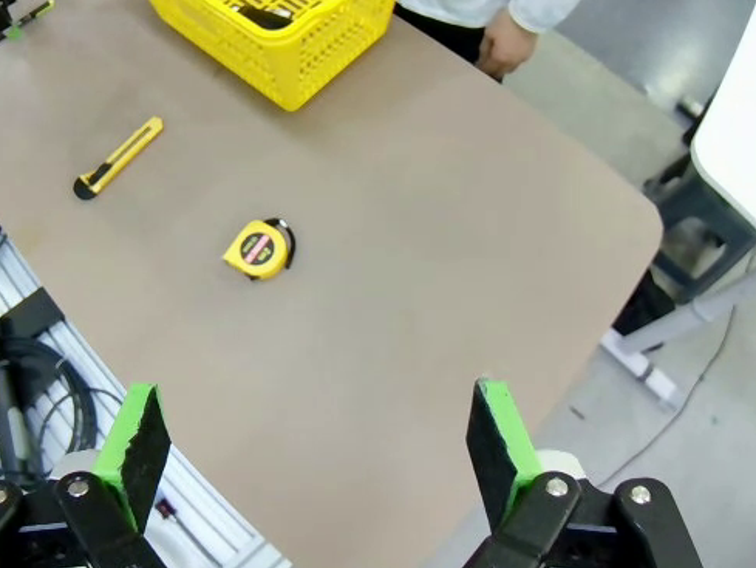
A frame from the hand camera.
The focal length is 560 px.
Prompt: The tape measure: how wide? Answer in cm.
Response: ~6.4 centimetres

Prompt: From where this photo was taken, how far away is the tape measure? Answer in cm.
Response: ~61.1 centimetres

